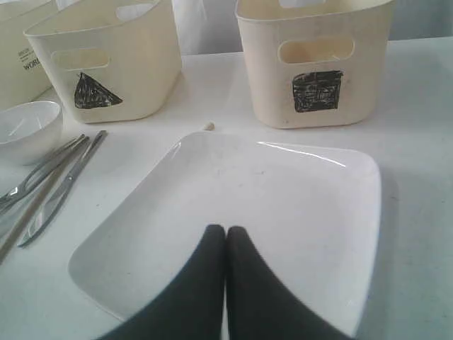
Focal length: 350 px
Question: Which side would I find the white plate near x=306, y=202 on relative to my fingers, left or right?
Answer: Right for the white plate near x=306, y=202.

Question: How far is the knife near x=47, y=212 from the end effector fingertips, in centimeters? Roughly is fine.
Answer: Close to 34 centimeters.

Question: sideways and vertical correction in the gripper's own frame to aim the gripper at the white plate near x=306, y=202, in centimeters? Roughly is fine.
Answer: Move the gripper 8 centimeters to the right and 9 centimeters down.

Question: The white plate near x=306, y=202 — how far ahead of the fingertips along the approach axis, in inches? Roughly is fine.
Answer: 8 inches along the approach axis.

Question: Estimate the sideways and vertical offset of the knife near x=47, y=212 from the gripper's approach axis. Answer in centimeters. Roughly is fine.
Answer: The sideways and vertical offset from the gripper's axis to the knife near x=47, y=212 is 20 centimeters to the left and 13 centimeters down.

